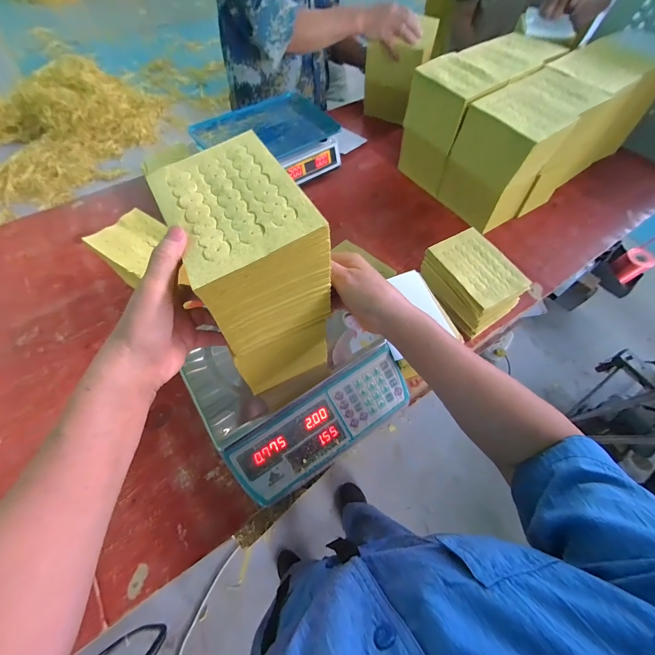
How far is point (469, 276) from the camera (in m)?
0.525
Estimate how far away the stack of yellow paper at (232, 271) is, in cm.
34.2
